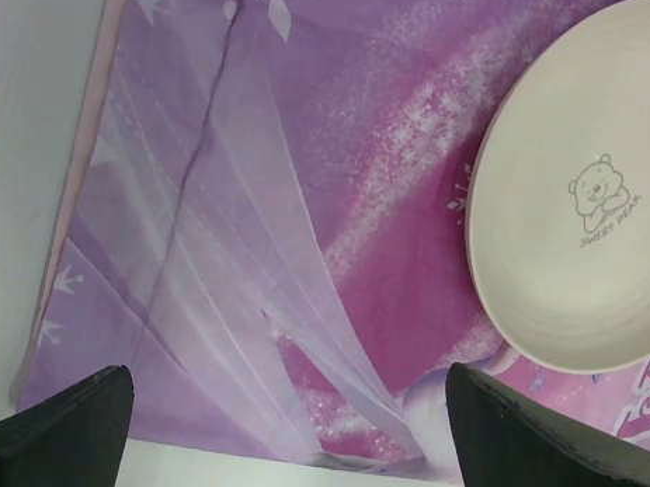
Input: how far forward must the claw go to be level with the plate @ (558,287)
[metres]
Output: 0.138
Input: Where does the plate sit, left or right, with respect to the gripper?
Output: right
